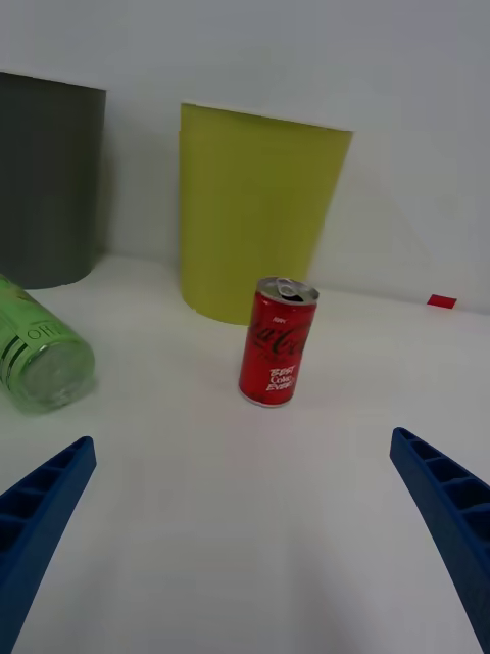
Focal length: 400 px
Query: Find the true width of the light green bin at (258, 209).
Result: 0.169 m
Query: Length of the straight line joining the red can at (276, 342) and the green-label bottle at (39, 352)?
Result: 0.174 m
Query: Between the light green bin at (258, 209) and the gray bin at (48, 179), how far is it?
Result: 0.231 m
